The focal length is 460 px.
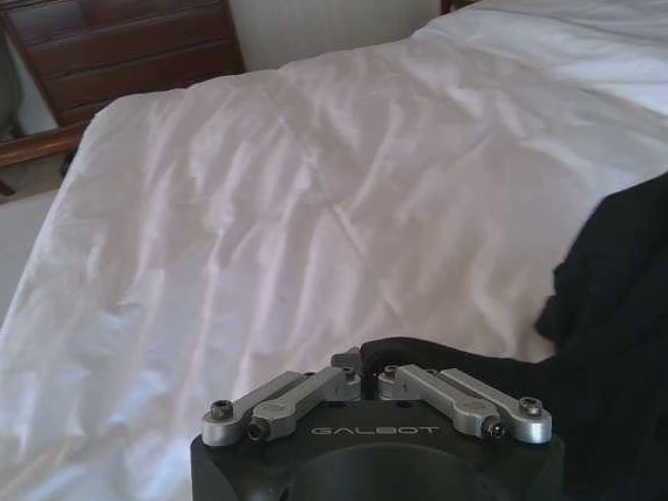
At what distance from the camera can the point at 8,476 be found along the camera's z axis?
1.279 feet

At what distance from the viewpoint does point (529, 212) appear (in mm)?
637

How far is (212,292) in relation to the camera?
59.1cm

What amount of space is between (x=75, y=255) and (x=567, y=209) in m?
0.712

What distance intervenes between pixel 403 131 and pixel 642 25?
617 mm

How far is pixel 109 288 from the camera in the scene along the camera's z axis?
607mm

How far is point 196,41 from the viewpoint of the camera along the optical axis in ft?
8.765

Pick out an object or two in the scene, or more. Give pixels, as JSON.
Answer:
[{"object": "shirt", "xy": [651, 356]}]

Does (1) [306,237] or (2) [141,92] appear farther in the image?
(2) [141,92]

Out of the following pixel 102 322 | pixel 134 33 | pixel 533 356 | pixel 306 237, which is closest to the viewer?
pixel 533 356

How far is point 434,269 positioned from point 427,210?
129 millimetres

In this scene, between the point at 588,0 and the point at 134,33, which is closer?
the point at 588,0

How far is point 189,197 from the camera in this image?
81.3cm

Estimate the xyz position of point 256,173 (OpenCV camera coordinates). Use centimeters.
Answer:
(-14.1, -14.0, 84.0)

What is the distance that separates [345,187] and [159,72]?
239.4 cm

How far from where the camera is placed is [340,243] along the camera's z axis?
0.625 m

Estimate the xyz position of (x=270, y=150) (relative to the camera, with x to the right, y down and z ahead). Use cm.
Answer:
(-12.4, -19.3, 89.8)

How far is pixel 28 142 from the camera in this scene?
4.442ft
